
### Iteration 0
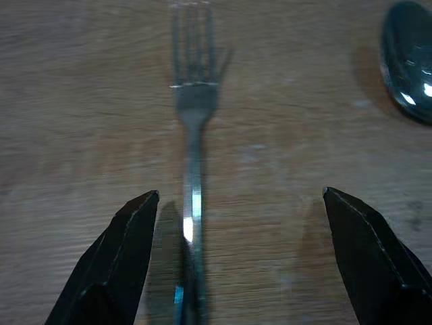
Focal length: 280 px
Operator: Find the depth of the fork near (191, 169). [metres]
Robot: 0.13 metres.
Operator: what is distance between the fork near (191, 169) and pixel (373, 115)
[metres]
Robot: 0.09 metres.
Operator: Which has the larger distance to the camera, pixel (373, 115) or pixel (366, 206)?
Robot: Pixel (373, 115).

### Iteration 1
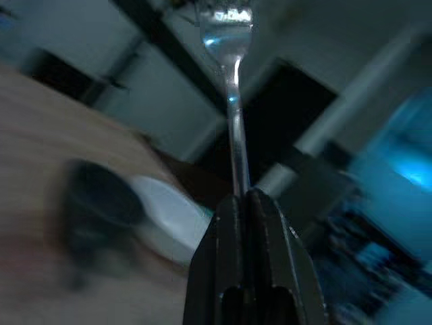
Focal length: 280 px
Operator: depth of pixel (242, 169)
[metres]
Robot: 0.10 metres.
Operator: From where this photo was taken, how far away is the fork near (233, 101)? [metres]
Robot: 0.12 metres.
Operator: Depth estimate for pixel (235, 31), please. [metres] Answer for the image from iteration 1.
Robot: 0.13 metres.
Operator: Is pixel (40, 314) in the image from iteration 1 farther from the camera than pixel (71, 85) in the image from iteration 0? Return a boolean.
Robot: True

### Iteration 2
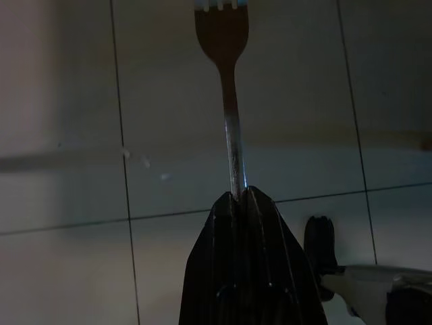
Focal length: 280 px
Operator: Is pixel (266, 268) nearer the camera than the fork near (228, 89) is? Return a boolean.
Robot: True
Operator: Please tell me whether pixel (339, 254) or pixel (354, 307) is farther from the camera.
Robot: Pixel (339, 254).
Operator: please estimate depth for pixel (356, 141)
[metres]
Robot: 0.69 metres.
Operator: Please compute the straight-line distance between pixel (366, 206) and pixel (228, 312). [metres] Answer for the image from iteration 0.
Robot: 0.06 metres.

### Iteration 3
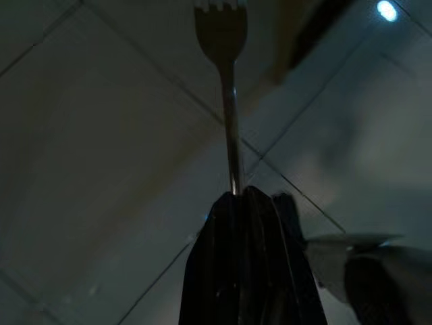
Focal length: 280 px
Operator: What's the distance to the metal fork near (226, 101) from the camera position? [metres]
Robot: 0.12 metres.
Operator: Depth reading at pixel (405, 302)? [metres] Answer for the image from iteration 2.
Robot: 0.36 metres.
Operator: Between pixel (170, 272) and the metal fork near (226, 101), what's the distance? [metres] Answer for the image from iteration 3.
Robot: 0.58 metres.
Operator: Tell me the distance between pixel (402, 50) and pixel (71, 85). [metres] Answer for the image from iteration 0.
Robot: 0.18 metres.
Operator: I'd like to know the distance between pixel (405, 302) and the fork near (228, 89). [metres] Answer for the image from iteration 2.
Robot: 0.40 metres.
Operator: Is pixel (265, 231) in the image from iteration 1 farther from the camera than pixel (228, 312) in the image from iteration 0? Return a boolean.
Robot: False
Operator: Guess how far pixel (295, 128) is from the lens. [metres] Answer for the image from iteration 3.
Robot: 0.66 metres.
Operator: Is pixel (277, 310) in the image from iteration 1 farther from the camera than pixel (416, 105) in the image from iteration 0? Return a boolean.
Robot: False
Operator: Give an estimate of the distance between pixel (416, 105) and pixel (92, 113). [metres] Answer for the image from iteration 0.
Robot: 0.16 metres.
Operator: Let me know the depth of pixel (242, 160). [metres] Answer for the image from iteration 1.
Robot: 0.11 metres.
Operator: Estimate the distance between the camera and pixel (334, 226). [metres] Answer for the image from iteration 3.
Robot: 0.64 metres.
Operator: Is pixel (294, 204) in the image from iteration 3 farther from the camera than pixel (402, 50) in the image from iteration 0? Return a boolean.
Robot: True
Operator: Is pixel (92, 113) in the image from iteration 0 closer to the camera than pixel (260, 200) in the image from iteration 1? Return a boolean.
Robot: False
